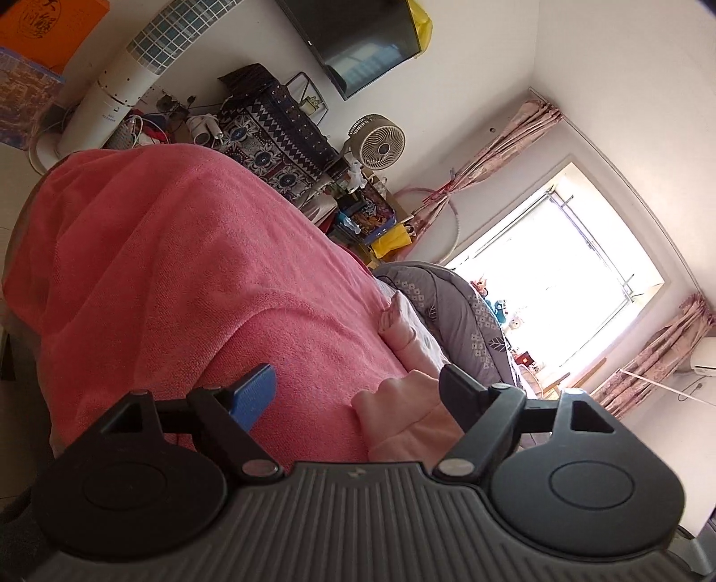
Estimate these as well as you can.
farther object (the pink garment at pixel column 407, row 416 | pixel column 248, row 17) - pixel column 248, row 17
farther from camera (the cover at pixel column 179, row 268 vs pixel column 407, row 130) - pixel column 407, row 130
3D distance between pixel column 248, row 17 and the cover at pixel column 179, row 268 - 131.0 centimeters
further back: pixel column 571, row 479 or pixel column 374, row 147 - pixel column 374, row 147
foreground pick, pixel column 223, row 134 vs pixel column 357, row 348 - pixel column 357, row 348
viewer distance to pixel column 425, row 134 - 234.3 centimeters
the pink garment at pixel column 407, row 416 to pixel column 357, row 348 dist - 11.4 centimeters
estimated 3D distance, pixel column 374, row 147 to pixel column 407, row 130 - 90.1 centimeters
